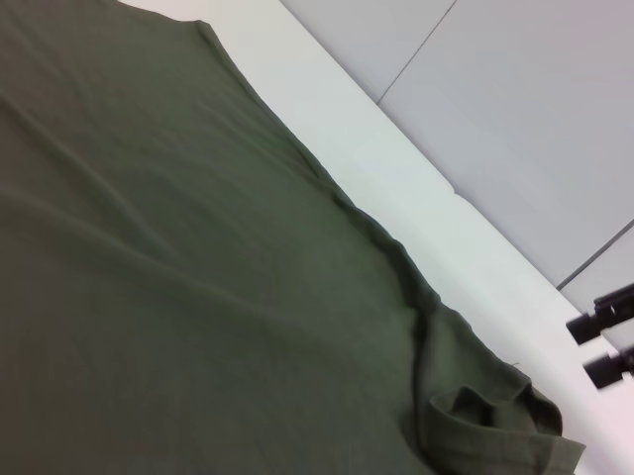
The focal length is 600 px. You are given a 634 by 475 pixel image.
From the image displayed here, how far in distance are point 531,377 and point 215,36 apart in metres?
0.491

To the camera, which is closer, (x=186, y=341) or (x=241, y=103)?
(x=186, y=341)

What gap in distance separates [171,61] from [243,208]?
20.6cm

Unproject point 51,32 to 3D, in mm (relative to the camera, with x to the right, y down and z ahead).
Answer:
(-200, -162, 471)

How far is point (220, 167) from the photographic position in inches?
18.63

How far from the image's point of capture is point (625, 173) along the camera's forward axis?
0.727 m

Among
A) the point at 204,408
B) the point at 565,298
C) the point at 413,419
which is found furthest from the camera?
the point at 565,298

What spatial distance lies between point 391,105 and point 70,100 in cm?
58.5

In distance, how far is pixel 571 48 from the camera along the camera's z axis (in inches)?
29.92

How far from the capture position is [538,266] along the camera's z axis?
789 millimetres

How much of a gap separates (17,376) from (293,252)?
8.99 inches

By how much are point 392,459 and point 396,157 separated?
0.507 m

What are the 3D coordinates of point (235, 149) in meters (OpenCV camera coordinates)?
(-0.064, -0.078, 0.513)

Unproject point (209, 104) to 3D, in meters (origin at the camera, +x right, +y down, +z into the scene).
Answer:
(-0.091, -0.124, 0.548)

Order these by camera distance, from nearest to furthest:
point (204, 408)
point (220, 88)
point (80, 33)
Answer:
point (204, 408)
point (80, 33)
point (220, 88)

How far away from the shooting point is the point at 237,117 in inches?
22.19

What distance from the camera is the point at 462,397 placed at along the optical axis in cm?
41.4

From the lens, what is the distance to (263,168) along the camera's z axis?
1.691ft

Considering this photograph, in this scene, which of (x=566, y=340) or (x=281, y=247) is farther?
(x=566, y=340)

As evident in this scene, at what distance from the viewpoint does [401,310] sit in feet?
1.530

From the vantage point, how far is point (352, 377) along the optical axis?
370 millimetres

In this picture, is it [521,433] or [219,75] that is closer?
[521,433]

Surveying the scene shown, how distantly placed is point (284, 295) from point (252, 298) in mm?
30
